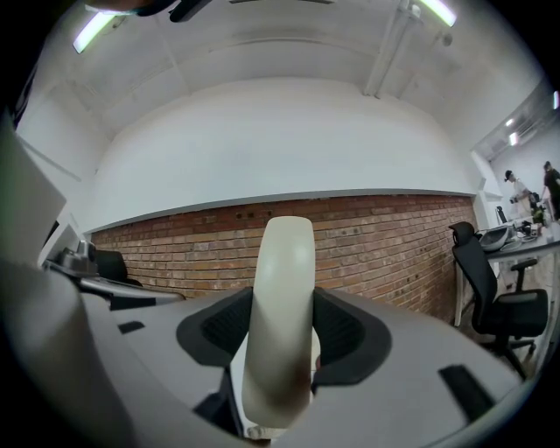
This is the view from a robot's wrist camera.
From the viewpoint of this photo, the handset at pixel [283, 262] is 4.4 in away.
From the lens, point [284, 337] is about 3.5 in away.
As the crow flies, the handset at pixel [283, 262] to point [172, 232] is 41.3 in.
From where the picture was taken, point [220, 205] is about 29.3 in away.
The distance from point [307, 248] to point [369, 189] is 33.0 in.
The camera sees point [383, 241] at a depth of 30.6 in.
